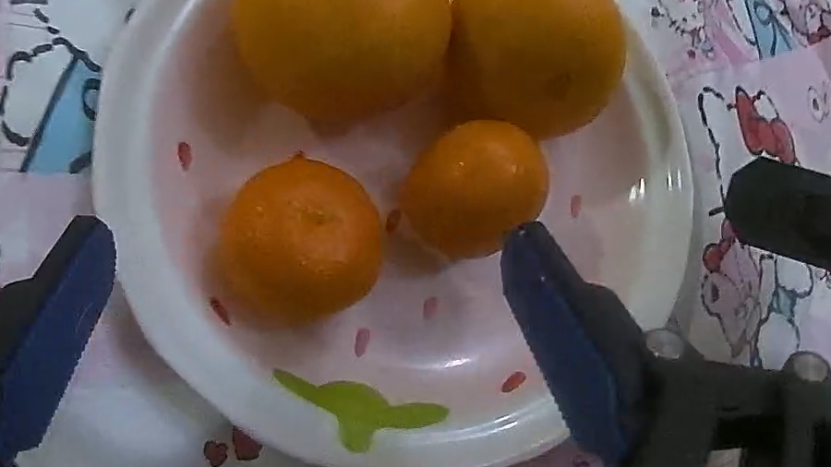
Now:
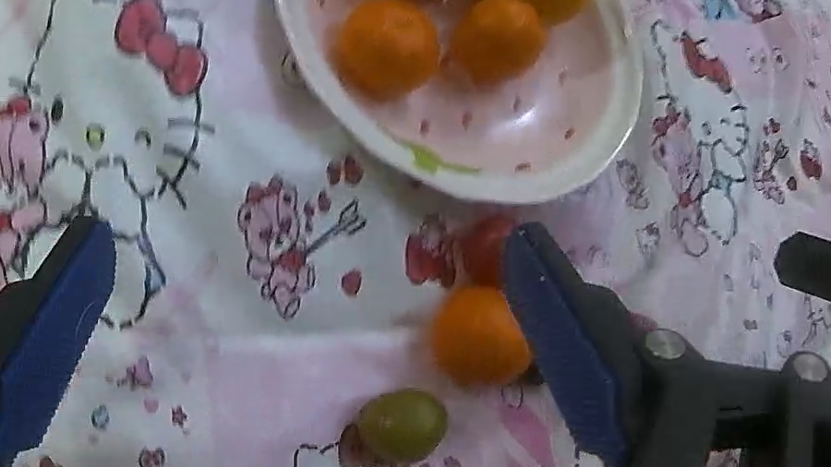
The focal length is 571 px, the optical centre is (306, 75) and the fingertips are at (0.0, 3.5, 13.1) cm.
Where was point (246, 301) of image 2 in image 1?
out of view
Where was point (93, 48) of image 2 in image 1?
out of view
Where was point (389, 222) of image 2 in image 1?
out of view
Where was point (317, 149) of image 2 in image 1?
[186, 421]
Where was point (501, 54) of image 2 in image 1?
[479, 227]
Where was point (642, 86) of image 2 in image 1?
[692, 204]
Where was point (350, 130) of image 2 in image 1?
[229, 418]
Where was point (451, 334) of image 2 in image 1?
out of view
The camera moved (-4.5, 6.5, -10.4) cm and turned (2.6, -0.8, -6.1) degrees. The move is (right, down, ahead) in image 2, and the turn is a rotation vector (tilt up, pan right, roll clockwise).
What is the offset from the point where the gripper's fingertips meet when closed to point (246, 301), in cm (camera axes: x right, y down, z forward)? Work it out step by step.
Match in image 1: out of view, so can't triangulate
Estimated depth ≈ 20.1 cm
Right of the camera ≈ -2.2 cm
Down from the camera ≈ 8.5 cm
Offset = (right, down, depth) − fingertips = (-2.2, 8.5, 20.1) − (0.0, 3.5, 13.1) = (-2.2, 5.0, 7.0) cm
Between the fingers? no
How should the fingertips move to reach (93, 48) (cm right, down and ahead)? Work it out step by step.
Match in image 1: out of view, so can't triangulate
Estimated depth ≈ 21.6 cm
Right of the camera ≈ -8.5 cm
Down from the camera ≈ -1.1 cm
Offset = (right, down, depth) − fingertips = (-8.5, -1.1, 21.6) − (0.0, 3.5, 13.1) = (-8.5, -4.6, 8.5) cm
Between the fingers? no
